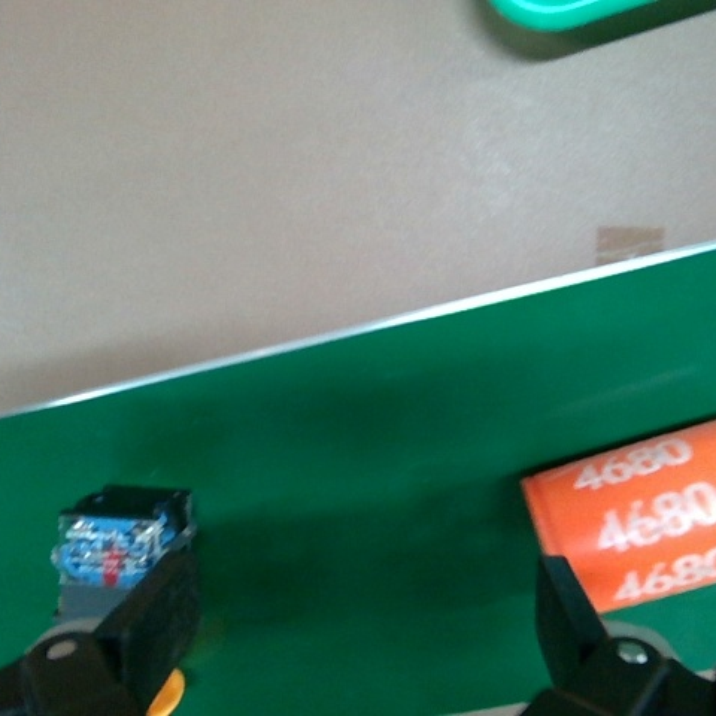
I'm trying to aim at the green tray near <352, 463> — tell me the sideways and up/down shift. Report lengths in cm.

left: 0.9 centimetres; up: 1.8 centimetres

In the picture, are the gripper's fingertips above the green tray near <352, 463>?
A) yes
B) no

B

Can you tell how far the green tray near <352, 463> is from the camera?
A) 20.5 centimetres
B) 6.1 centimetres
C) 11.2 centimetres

A

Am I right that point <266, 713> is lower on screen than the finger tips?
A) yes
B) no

A

